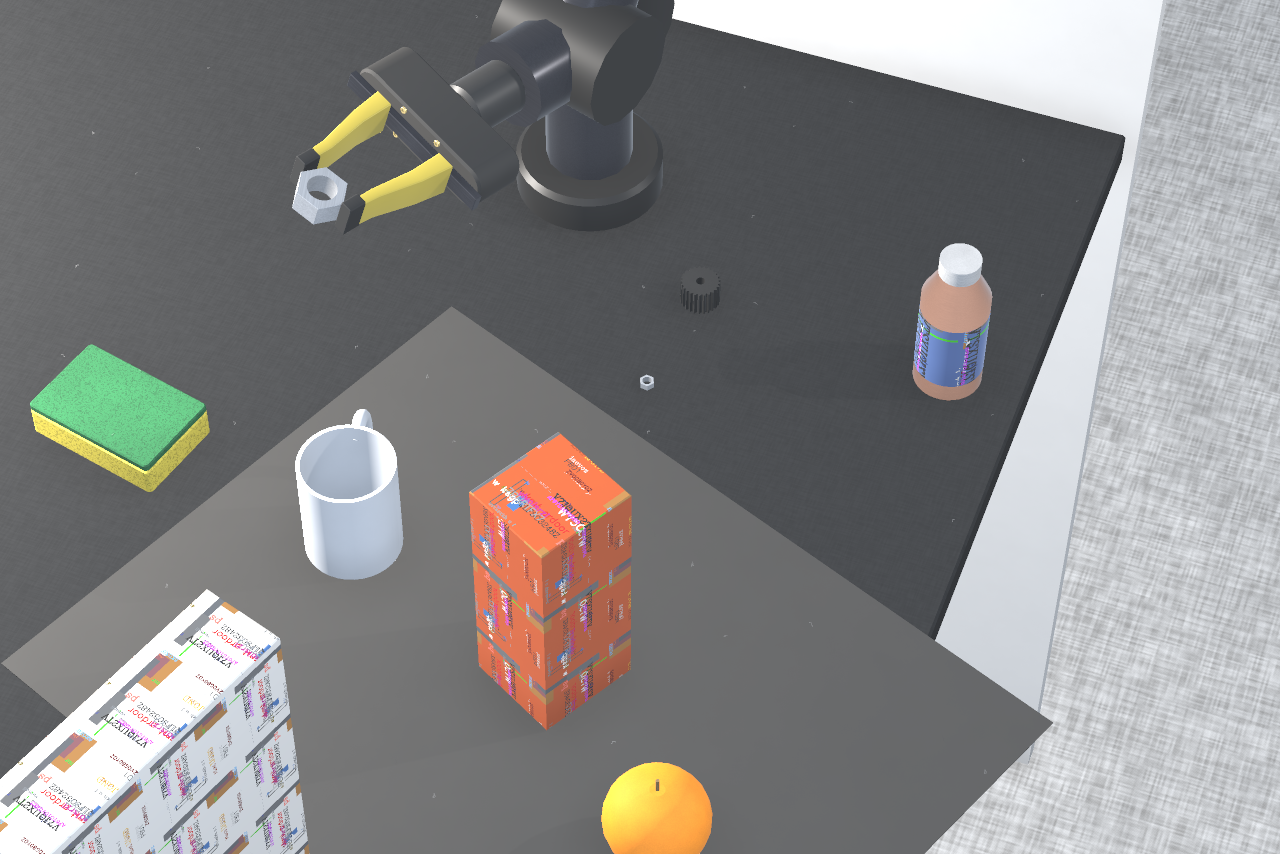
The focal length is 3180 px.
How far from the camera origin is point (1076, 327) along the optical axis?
2.66m

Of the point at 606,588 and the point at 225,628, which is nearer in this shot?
the point at 225,628

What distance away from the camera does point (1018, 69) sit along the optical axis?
2.47 m

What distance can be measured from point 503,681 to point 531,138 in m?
0.49

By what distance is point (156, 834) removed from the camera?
5.882 ft

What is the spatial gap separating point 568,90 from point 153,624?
1.539 ft

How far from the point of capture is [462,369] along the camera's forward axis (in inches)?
91.37

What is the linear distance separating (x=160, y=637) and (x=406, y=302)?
61.3 centimetres

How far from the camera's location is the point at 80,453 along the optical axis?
2.26 meters

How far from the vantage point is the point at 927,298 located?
2.25 meters

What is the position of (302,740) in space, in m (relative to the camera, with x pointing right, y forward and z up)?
(-0.224, 2.111, -0.208)

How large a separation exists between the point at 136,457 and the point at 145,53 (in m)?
0.44

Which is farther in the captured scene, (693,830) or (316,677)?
(316,677)

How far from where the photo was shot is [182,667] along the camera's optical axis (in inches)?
70.23

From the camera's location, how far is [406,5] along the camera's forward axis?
257.1cm

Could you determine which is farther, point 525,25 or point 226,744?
point 525,25

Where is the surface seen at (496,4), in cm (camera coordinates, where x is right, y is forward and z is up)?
(-11.6, 257.2, 34.2)

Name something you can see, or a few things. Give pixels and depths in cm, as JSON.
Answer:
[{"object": "sponge", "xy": [120, 417], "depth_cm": 225.1}, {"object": "box", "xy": [552, 579], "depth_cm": 199.8}]
